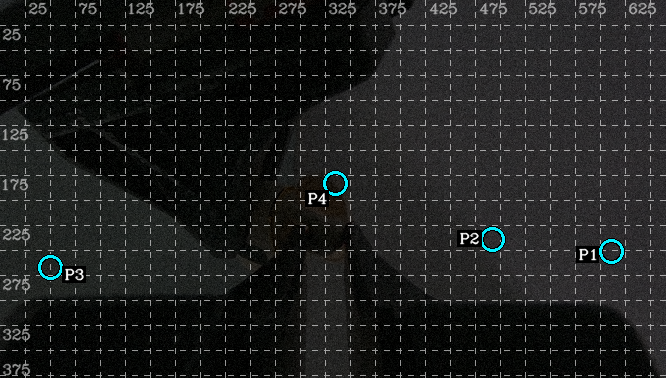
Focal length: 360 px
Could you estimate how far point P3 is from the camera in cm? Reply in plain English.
About 34.2 centimetres.
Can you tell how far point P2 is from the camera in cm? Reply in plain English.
Close to 53.5 centimetres.
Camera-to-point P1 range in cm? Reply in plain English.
Around 46.1 centimetres.
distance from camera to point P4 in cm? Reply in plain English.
Point P4 sits about 15.6 centimetres away.
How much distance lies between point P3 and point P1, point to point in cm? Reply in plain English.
64.2 centimetres or so.
